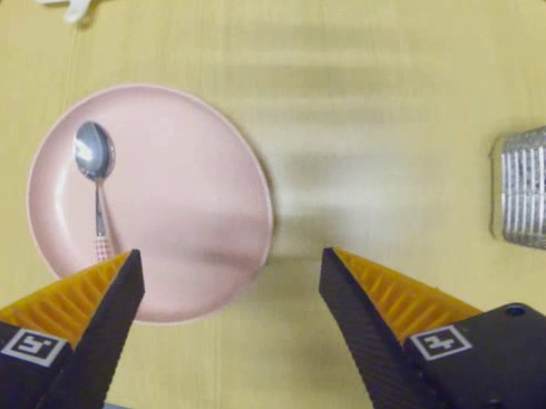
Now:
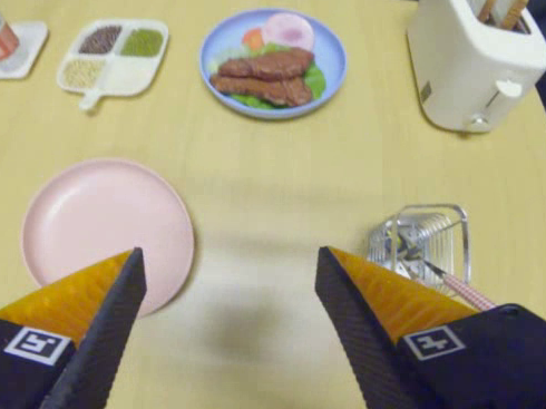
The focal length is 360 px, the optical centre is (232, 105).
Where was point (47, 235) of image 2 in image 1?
[59, 203]
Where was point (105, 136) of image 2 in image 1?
[108, 51]
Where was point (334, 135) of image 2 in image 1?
[429, 9]
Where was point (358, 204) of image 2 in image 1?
[474, 100]
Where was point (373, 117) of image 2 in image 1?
out of view
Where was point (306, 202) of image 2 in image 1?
[415, 106]
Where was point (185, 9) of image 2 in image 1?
out of view
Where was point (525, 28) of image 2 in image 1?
out of view
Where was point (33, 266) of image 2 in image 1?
[54, 256]
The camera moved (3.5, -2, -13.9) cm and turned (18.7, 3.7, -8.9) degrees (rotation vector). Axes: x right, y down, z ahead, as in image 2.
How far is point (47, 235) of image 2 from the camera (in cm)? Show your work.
Match in image 1: (59, 203)
Lens distortion: too large to triangulate
Depth by eye ≈ 35.7 cm
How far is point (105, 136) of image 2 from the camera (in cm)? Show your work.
Match in image 1: (108, 51)
Lens distortion: too large to triangulate
Depth by eye ≈ 45.3 cm
